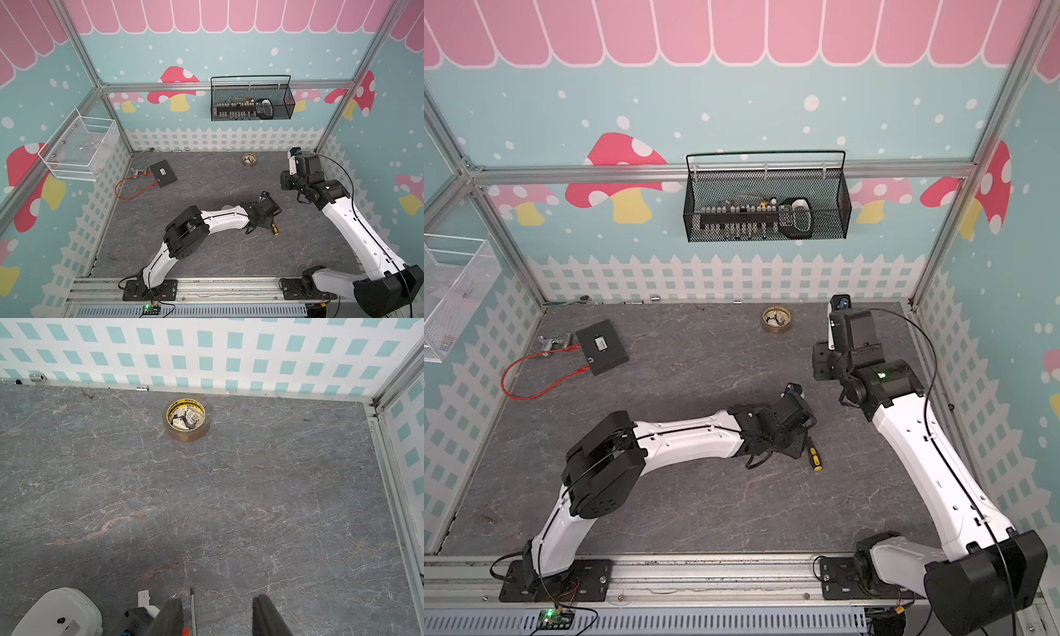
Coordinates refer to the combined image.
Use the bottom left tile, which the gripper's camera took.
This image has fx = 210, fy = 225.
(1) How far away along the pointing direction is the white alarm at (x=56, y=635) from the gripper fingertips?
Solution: ~11.3 cm.
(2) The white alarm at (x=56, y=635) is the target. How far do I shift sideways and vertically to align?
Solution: 22.2 cm to the left; 20.3 cm down.
